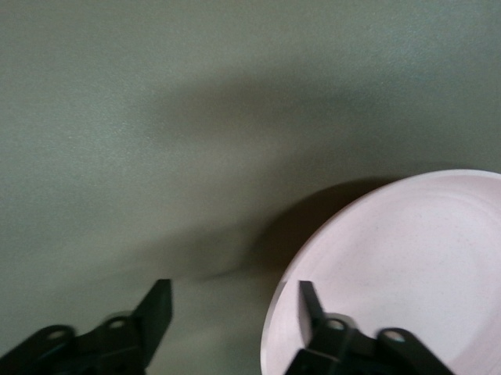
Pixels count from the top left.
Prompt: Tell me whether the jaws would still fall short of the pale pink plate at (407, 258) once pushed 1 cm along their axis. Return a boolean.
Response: True

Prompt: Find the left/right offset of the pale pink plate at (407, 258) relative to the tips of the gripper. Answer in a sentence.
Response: The left-right offset of the pale pink plate at (407, 258) with respect to the end effector is 10.8 cm to the right.

